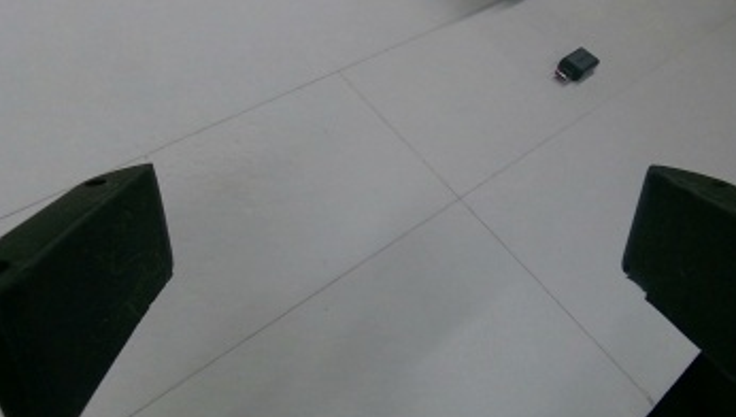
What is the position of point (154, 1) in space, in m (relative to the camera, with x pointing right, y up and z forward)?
(-0.115, 0.111, 0.248)

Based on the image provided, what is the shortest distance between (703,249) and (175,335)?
6.04 inches

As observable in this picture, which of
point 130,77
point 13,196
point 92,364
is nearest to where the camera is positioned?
point 92,364

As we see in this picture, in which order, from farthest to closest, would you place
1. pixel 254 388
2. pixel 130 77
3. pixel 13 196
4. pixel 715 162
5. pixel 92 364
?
pixel 715 162 > pixel 130 77 > pixel 13 196 > pixel 254 388 > pixel 92 364

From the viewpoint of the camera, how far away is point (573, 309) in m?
0.186

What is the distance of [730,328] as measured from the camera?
7.1cm

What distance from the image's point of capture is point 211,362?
0.157 meters

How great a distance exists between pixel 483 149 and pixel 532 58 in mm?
79

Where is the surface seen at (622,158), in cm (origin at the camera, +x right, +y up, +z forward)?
(12.8, 2.5, 23.2)

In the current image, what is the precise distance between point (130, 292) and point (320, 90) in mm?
170

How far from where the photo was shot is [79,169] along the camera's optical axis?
18.9 cm

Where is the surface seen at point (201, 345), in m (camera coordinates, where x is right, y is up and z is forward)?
(-0.058, -0.048, 0.159)

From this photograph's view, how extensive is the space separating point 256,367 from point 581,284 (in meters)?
0.134

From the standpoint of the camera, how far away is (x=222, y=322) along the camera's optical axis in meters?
0.164

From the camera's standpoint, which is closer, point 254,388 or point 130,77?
point 254,388

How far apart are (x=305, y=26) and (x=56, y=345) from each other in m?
0.226

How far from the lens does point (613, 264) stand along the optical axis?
0.652 ft

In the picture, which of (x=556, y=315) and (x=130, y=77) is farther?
(x=130, y=77)

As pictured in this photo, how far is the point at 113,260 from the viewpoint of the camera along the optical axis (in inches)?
2.86

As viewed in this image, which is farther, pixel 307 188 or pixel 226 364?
pixel 307 188

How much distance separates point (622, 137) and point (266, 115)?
0.181 meters

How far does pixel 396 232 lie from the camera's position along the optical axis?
19.3 cm

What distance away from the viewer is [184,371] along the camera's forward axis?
15.4 cm
